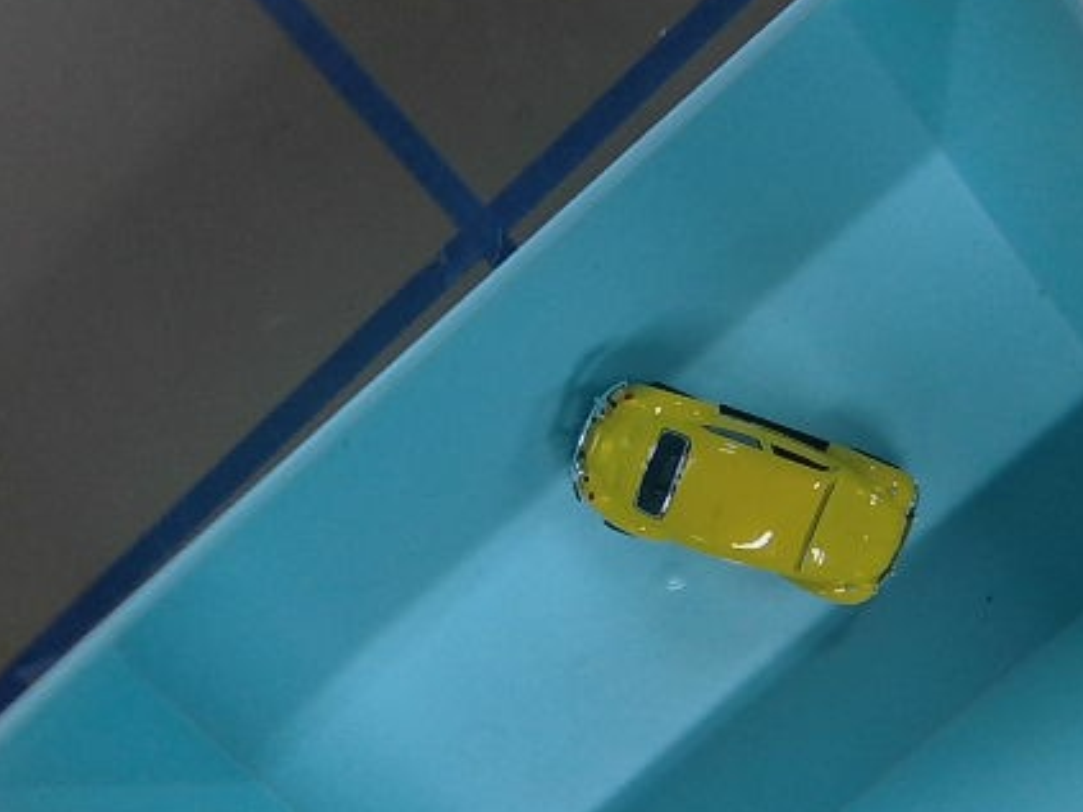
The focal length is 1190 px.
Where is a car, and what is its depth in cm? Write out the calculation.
Location: (713, 480)
Edges: (578, 437), (902, 543)
Span in the image = sqrt((902 - 578)**2 + (543 - 437)**2) = 341 px
True span ~ 10.3 cm
Distance from the camera = focal length * true span / span in the image = 1190 * 10.3 / 341 = 35.9 cm
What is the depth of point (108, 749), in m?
0.345
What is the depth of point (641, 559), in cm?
38.9
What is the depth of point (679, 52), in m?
0.354
